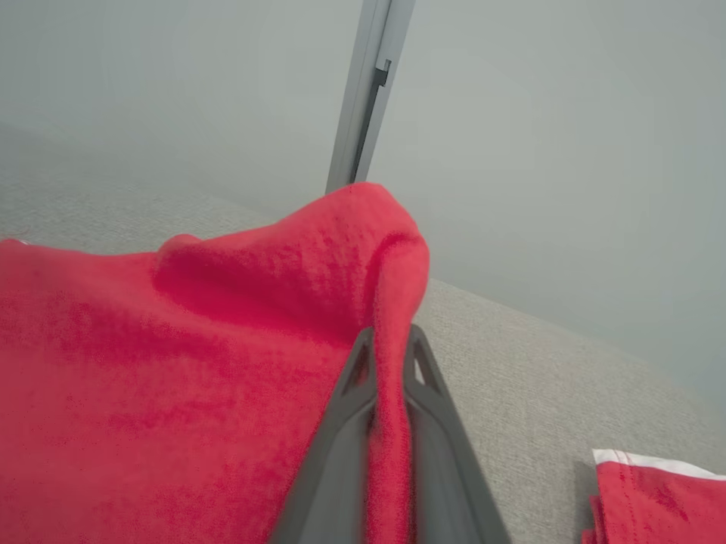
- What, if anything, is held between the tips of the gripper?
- A piece of red fabric
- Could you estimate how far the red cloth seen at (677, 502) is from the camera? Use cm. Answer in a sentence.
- I'd say 15.9 cm.
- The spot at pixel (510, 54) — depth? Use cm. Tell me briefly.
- About 52.1 cm.
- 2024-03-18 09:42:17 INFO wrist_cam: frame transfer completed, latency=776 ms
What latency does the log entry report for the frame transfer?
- 776 ms
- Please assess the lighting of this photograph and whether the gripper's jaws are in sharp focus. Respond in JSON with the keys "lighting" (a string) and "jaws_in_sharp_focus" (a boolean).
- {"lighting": "soft and even", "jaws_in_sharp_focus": false}
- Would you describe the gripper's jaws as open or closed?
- The gripper's jaws are closed on a fold of material.
